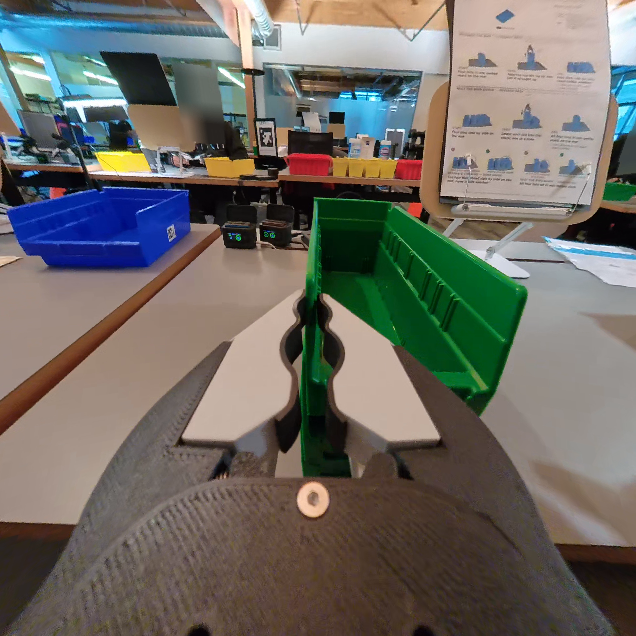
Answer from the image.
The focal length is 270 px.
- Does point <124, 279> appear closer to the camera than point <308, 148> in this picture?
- Yes
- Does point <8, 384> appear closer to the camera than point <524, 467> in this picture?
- No
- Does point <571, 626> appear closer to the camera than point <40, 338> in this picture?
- Yes
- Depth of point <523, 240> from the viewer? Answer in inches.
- Estimated at 99.3 in.
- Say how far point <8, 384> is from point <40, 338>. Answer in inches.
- It comes to 3.2 in.
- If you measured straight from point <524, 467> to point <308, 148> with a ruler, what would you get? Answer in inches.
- 111.5 in or so.
